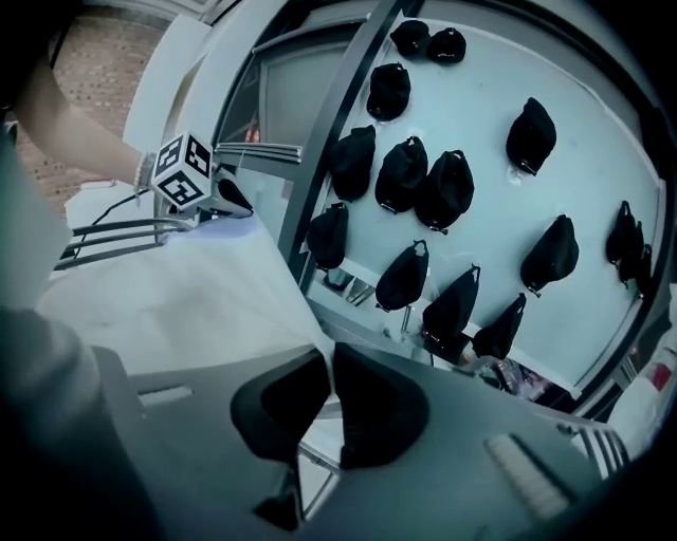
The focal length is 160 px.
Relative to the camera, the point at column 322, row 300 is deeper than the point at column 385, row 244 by 0.27 metres.
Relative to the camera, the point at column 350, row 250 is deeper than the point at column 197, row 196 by 0.42 metres.
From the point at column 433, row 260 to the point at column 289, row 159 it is 0.63 metres.
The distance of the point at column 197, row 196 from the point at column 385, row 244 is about 0.51 metres.
